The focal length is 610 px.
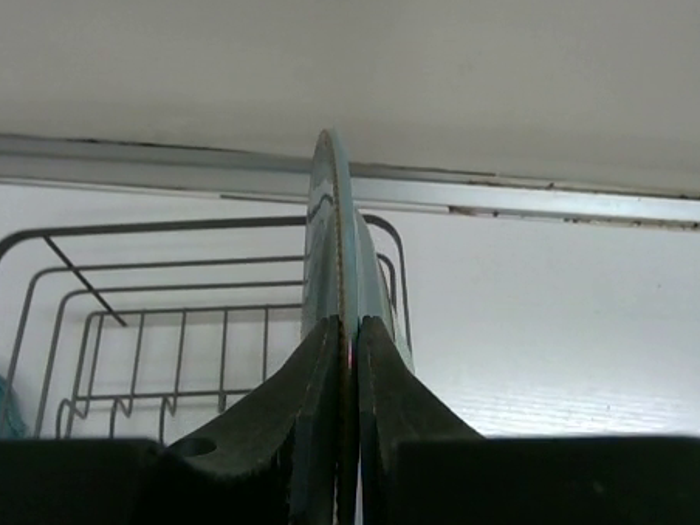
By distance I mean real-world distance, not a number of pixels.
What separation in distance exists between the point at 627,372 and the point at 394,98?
262 mm

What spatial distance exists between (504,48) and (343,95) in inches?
4.85

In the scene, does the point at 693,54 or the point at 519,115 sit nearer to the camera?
the point at 693,54

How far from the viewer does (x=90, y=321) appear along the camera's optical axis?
47.3cm

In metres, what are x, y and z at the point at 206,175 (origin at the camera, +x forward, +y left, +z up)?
(0.527, 0.122, 0.074)

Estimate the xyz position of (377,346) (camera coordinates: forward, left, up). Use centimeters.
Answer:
(12.1, -0.5, -1.6)

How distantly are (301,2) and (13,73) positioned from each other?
0.247 m

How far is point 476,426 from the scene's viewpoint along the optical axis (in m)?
0.421

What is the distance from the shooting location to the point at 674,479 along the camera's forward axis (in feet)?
0.104

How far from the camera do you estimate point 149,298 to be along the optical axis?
0.478m

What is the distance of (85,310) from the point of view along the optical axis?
477 millimetres

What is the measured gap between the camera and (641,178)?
1.659 feet

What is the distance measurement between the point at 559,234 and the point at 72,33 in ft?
1.283

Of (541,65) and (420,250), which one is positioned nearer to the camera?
(541,65)

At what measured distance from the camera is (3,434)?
423 mm

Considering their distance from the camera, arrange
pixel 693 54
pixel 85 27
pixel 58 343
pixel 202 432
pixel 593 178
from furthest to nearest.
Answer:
pixel 593 178 > pixel 58 343 > pixel 85 27 > pixel 693 54 > pixel 202 432

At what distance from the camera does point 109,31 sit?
0.424 m

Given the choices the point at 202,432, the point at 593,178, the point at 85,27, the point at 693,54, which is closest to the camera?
the point at 202,432

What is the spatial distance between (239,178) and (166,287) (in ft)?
0.394

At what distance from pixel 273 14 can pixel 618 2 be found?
0.213 metres

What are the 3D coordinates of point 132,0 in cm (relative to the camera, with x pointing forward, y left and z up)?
(39.7, 14.1, 17.0)

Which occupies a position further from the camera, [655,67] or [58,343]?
[58,343]

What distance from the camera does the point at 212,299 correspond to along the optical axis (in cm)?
47.4
